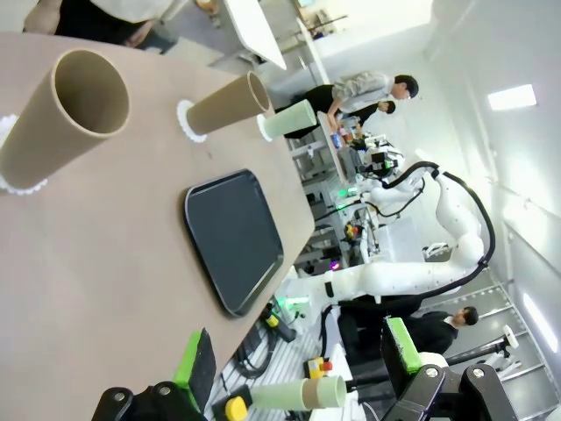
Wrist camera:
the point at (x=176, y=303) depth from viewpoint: 45.8 centimeters
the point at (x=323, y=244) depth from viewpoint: 281.2 centimeters
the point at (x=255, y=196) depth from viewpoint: 81.3 centimeters
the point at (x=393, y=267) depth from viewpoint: 97.9 centimeters
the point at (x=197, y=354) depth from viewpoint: 10.9 centimeters
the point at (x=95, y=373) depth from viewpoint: 29.3 centimeters
